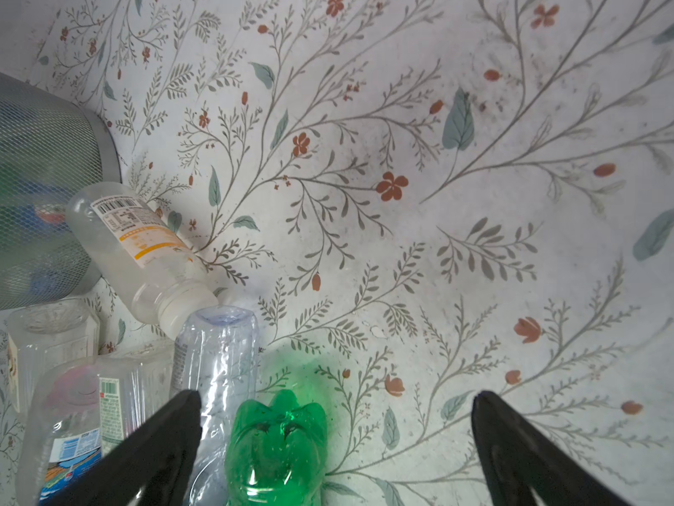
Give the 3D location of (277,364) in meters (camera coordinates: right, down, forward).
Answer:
(-0.045, 0.079, 0.217)

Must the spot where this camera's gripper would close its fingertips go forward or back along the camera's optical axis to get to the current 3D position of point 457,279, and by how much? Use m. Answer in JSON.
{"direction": "forward", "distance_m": 0.066}

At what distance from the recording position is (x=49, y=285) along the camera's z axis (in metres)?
0.284

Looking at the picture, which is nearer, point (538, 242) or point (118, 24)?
point (538, 242)

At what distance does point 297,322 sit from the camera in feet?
0.683

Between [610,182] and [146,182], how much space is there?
35.6cm

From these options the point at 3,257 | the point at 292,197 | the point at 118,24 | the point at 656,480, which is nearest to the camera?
the point at 656,480

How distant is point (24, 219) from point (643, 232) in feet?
1.383

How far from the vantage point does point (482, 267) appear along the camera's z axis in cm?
15.5

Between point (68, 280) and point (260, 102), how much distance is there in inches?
10.58

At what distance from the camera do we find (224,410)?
186 millimetres

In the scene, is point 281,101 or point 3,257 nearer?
point 281,101

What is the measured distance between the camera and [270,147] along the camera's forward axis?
0.712 ft

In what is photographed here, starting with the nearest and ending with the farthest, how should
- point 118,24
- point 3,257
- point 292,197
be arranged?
1. point 292,197
2. point 3,257
3. point 118,24

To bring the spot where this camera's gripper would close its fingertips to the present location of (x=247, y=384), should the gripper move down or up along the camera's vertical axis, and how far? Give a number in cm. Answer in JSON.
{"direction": "down", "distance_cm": 3.6}

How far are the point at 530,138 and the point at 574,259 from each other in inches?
2.40

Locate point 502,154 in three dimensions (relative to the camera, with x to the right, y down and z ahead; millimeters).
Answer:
(89, -50, 151)

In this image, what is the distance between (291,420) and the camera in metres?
0.172

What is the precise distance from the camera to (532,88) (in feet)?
0.474

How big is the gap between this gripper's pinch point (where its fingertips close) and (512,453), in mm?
51

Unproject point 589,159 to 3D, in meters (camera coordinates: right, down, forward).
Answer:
(0.123, -0.042, 0.135)

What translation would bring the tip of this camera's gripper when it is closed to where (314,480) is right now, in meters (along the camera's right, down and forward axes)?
(-0.012, 0.070, 0.064)

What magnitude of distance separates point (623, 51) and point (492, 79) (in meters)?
0.054

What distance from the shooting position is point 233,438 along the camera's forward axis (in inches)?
6.71

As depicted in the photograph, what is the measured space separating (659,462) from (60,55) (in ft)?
2.099

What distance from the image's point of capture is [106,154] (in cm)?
29.5

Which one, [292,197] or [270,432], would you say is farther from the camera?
[292,197]
